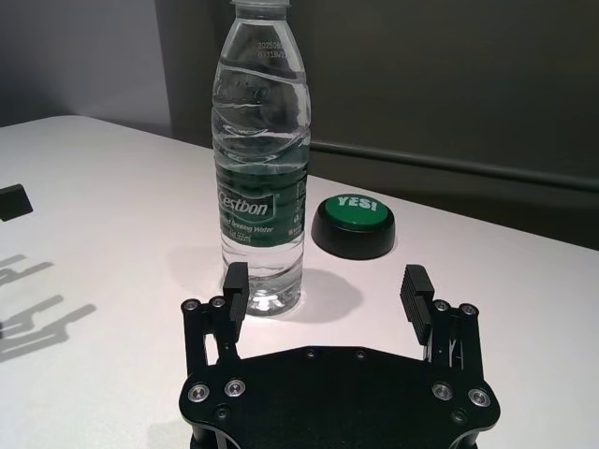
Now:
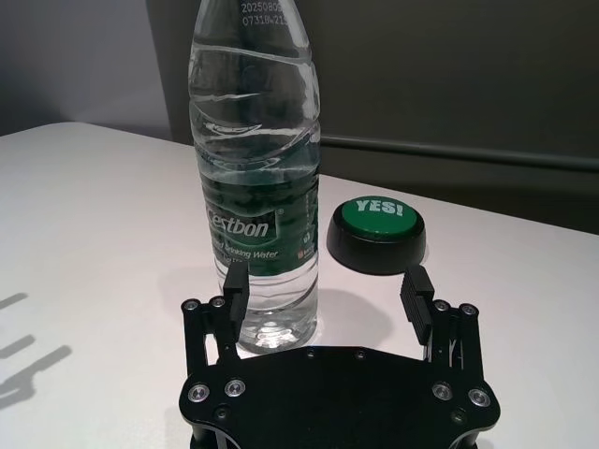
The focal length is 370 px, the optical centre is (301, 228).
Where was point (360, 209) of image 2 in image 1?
[341, 203]
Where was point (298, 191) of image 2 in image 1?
[291, 181]
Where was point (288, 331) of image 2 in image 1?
[276, 297]
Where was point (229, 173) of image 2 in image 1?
[240, 164]
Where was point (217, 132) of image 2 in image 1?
[232, 132]
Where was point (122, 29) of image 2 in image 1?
[131, 33]
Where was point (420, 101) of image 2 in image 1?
[402, 113]
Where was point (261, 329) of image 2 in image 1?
[254, 294]
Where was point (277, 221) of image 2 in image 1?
[274, 203]
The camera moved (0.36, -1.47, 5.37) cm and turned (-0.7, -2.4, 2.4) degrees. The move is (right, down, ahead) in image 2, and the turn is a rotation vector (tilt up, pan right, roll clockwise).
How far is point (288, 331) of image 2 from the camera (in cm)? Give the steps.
Same point in image 1: (276, 297)
Lens distortion: small
Without the rotation = (276, 297) rotated by (0.7, 2.4, -2.4) degrees = (294, 293)
Shift in y = 293 - 331 = -38 px
Pixels from centre = 293 - 228 = 65 px
Depth = (focal length × move down - pixels from centre × move ahead) / shift = (370 × (-1.47) - 65 × 5.37) / (-38) = (-543.9 - 349.05) / (-38) = -892.95 / (-38) = 23.5 cm
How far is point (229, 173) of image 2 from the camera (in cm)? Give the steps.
Same point in image 1: (240, 164)
Lens distortion: small
Without the rotation = (240, 164) rotated by (0.7, 2.4, -2.4) degrees = (253, 162)
Shift in x = 253 - 229 = 24 px
Pixels from centre = 253 - 301 = -48 px
Depth = (focal length × move right - pixels from centre × move ahead) / shift = (370 × 0.36 - (-48) × 5.37) / 24 = (133.2 - (-257.76)) / 24 = 390.96 / 24 = 16.3 cm
